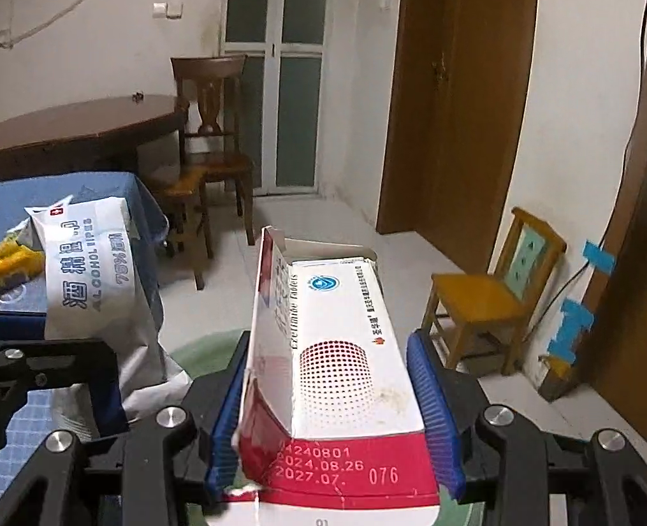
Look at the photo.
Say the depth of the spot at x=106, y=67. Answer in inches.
about 68.2 inches
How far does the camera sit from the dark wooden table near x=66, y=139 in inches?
about 36.3 inches
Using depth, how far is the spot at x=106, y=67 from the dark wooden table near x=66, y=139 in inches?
about 46.4 inches
